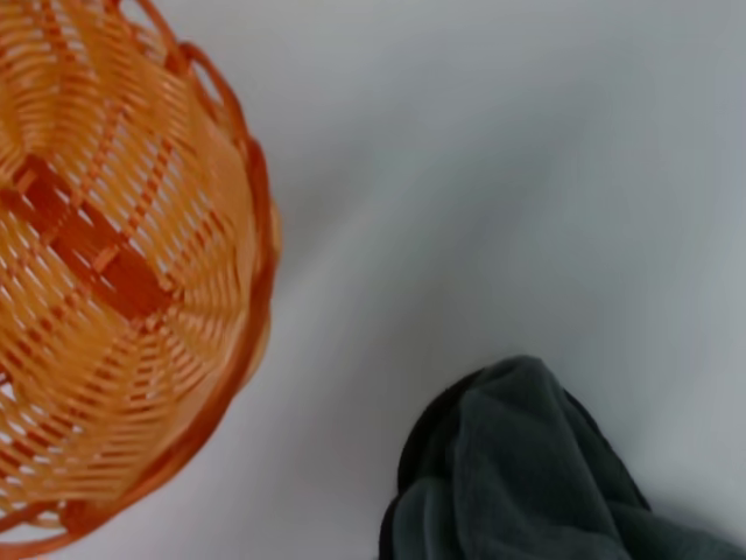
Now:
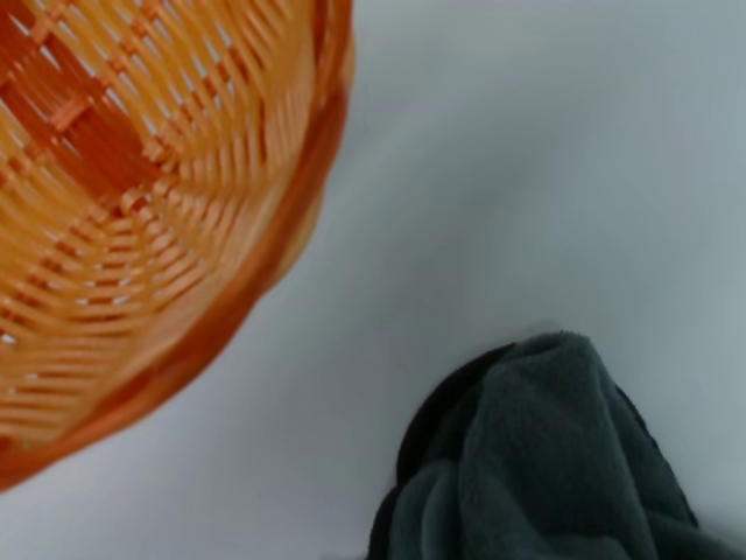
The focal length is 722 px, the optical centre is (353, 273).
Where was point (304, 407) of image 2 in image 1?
[323, 442]
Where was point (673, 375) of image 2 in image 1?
[631, 380]
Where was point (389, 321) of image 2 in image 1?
[385, 361]
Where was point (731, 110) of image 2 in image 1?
[655, 147]
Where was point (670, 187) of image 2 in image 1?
[610, 220]
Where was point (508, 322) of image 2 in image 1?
[485, 351]
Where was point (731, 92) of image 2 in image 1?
[654, 132]
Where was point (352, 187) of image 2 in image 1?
[341, 253]
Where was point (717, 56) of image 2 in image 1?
[638, 103]
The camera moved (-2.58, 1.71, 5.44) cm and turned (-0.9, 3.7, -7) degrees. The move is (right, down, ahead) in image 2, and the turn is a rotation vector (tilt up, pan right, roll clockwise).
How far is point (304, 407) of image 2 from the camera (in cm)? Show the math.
Match in image 1: (323, 442)
Lens distortion: small
With the camera's turn undone = (323, 442) rotated by (0.9, -3.7, 7) degrees = (257, 423)
Parallax in x = 257 − 304 = -47 px
Pixels from centre = 257 − 353 = -96 px
Depth = (focal length × move right − pixels from centre × move ahead) ÷ parallax = (722 × (-2.58) − (-96) × 5.44) ÷ (-47) = (-1862.76 − (-522.24)) ÷ (-47) = -1340.52 ÷ (-47) = 28.5 cm
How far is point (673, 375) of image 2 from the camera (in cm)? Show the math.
Match in image 1: (631, 380)
Lens distortion: small
With the camera's turn undone = (631, 380) rotated by (0.9, -3.7, 7) degrees = (564, 396)
Parallax in x = 564 − 673 = -109 px
Pixels from centre = 564 − 353 = 211 px
Depth = (focal length × move right − pixels from centre × move ahead) ÷ parallax = (722 × (-2.58) − 211 × 5.44) ÷ (-109) = (-1862.76 − 1147.84) ÷ (-109) = -3010.6 ÷ (-109) = 27.6 cm
